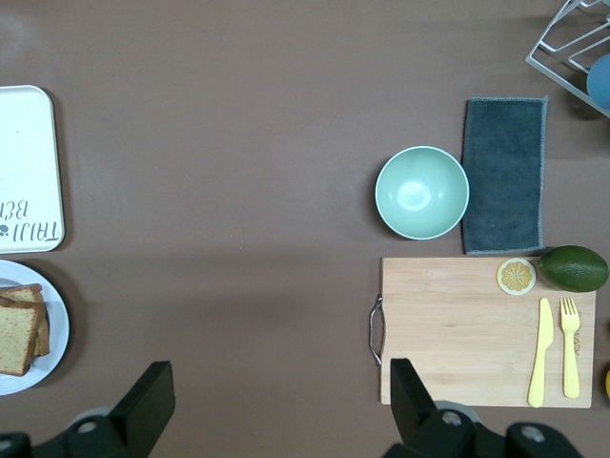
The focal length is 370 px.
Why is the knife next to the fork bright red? The knife isn't red; it is pale yellow.
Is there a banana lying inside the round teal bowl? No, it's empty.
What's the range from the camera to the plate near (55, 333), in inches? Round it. 23
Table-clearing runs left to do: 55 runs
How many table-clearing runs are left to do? 55 runs
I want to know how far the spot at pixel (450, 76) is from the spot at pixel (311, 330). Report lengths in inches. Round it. 18
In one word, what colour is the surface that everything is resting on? Brown
